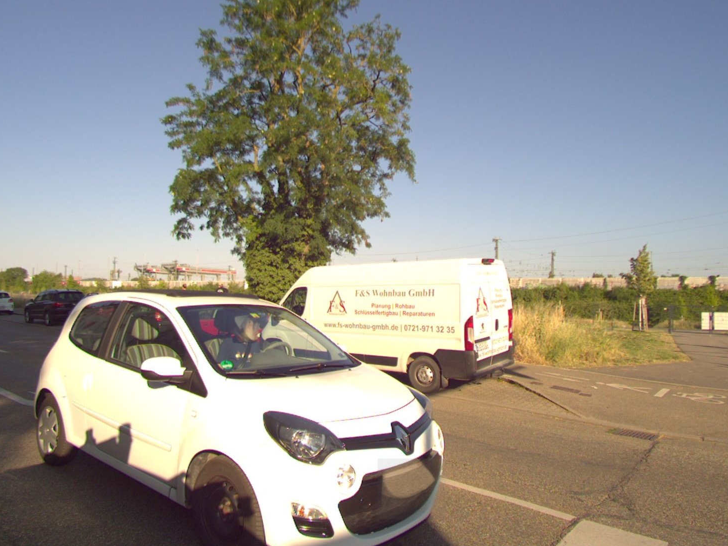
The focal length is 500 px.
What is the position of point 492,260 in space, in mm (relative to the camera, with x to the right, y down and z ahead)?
(2412, -228, 9609)

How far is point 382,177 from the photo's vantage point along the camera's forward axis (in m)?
26.3

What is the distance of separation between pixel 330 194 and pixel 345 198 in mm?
975

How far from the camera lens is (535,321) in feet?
46.9

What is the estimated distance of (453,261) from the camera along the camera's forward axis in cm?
910

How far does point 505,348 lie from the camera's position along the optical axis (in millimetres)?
10022

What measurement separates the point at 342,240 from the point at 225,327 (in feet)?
63.7

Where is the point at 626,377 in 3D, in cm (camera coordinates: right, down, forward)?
(574, 223, 1135)

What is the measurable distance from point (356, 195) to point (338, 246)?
3680 millimetres

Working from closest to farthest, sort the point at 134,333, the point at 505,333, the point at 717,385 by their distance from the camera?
the point at 134,333
the point at 505,333
the point at 717,385

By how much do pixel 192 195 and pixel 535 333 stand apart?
14.4 meters

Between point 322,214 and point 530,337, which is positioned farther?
point 322,214

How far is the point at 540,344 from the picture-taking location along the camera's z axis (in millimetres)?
13169

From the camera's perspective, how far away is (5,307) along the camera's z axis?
95.5 feet

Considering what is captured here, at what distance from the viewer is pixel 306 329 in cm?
399

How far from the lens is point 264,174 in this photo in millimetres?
20766

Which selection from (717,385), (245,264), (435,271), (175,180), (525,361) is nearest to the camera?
(435,271)

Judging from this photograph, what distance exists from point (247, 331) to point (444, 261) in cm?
566

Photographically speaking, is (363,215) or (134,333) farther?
(363,215)

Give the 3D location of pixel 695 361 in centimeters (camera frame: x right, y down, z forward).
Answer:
(966, 252, 1527)

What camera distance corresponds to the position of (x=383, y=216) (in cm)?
2226

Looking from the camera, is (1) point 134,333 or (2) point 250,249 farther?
(2) point 250,249

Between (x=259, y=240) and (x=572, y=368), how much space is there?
14.0m
